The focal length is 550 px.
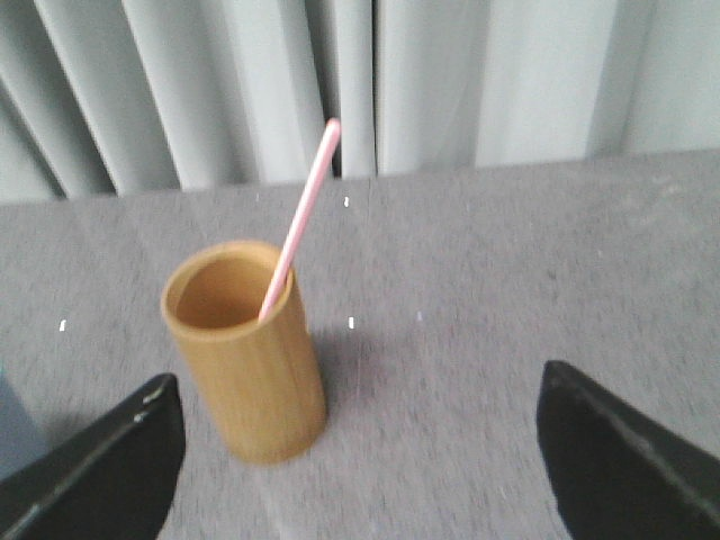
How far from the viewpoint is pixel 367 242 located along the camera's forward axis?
0.562 metres

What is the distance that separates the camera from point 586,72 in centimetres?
57.5

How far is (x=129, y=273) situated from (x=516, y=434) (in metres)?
0.399

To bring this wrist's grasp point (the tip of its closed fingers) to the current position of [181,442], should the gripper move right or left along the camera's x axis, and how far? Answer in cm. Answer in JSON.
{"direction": "left", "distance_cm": 3.8}

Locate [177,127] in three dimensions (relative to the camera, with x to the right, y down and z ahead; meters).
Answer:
(-0.202, -0.146, 0.628)

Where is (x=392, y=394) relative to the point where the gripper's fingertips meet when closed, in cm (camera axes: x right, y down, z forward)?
(2.4, 7.1, 29.8)

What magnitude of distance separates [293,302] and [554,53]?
42.4cm

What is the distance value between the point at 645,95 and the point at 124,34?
56.8 cm

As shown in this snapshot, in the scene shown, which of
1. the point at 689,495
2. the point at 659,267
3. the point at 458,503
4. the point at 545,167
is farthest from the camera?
the point at 545,167

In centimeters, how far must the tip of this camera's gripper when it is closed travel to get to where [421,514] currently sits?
26.2

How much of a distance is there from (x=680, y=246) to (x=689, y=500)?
0.507 m

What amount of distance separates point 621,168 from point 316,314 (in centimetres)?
37.9

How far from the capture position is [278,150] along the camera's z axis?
2.134 feet

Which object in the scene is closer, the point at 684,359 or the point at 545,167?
the point at 684,359

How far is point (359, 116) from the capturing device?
2.014ft

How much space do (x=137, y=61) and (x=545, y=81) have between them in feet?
1.460

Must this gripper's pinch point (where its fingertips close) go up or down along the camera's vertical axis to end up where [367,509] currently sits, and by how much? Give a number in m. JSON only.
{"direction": "down", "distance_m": 0.126}

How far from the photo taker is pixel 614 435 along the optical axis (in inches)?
3.36

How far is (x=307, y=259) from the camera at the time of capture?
1.808 feet

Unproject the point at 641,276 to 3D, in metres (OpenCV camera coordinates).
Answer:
(0.247, 0.017, 0.482)

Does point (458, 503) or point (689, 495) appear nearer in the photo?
point (689, 495)

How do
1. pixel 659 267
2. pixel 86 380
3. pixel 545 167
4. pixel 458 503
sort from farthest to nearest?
pixel 545 167 → pixel 659 267 → pixel 86 380 → pixel 458 503

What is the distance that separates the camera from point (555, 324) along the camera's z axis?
450 mm

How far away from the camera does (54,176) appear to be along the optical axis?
693 mm

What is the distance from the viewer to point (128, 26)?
1.943ft

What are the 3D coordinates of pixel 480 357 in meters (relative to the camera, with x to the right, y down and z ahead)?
(0.097, 0.078, 0.433)
